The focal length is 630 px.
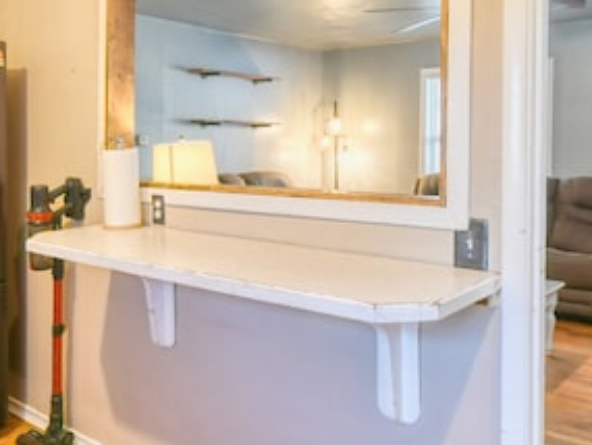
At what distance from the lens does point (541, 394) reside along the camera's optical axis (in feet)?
5.29

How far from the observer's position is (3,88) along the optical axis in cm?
257

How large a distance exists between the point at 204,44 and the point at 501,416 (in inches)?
189

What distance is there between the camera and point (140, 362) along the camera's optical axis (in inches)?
95.9

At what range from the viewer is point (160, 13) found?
507 cm

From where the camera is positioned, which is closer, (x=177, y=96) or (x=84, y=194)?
(x=84, y=194)

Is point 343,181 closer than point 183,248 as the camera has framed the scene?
No

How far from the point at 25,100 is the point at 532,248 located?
7.57 ft

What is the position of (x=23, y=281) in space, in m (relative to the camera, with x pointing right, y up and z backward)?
(-1.29, -0.27, -2.92)

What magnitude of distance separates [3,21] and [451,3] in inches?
91.0

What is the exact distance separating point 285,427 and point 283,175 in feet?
13.0

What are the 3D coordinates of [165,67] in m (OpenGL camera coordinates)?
(-1.18, 1.39, -5.42)

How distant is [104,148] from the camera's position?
245 centimetres

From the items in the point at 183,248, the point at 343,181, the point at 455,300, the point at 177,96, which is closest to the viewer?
the point at 455,300

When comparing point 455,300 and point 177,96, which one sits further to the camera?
point 177,96

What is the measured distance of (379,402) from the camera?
1704 mm

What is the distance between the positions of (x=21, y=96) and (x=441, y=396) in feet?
7.41

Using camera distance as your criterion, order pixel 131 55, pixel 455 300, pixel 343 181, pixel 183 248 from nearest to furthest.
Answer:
pixel 455 300
pixel 183 248
pixel 131 55
pixel 343 181

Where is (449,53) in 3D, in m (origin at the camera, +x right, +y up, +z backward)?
(0.39, 0.44, -1.59)

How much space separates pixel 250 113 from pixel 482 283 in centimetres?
495

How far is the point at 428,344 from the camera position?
67.5 inches

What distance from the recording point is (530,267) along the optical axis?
1563mm

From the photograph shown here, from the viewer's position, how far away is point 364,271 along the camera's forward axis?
1602 mm
